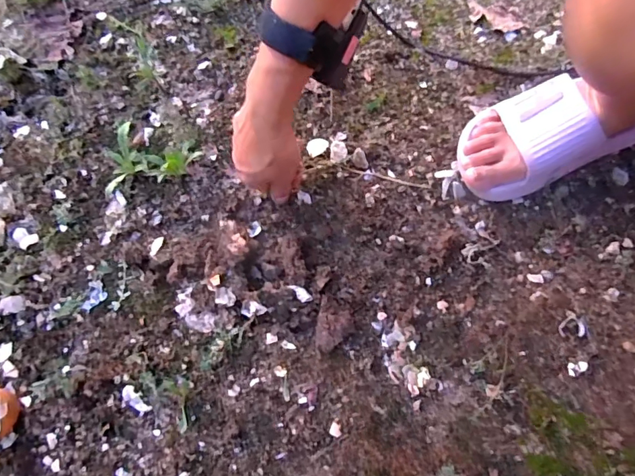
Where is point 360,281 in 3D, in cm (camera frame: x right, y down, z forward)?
(4.6, 4.7, 49.8)

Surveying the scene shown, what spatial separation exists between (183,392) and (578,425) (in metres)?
0.388

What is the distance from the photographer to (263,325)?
485mm

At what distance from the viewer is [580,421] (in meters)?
0.445

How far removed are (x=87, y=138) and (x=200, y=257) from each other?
0.218 metres

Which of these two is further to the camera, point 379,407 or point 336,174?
point 336,174

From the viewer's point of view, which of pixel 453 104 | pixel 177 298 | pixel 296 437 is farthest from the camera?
pixel 453 104

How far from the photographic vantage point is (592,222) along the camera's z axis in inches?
20.22

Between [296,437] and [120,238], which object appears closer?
[296,437]

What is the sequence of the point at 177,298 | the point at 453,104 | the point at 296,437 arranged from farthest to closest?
the point at 453,104 > the point at 177,298 > the point at 296,437

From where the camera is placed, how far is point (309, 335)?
1.594 ft

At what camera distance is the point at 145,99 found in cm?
59.5

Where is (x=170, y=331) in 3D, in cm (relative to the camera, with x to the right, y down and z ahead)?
(-15.3, 9.8, 48.8)

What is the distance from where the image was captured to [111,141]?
1.870 feet

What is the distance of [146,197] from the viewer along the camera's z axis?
54.0cm

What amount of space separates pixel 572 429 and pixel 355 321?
0.234 m

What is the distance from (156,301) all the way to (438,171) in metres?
0.348

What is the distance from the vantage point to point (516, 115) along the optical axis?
0.505 m

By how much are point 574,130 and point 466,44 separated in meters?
0.209

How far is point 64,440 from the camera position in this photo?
0.449m

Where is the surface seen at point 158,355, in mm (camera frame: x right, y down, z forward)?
(-162, 120, 479)

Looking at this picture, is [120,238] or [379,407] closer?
[379,407]

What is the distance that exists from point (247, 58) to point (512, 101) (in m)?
0.338
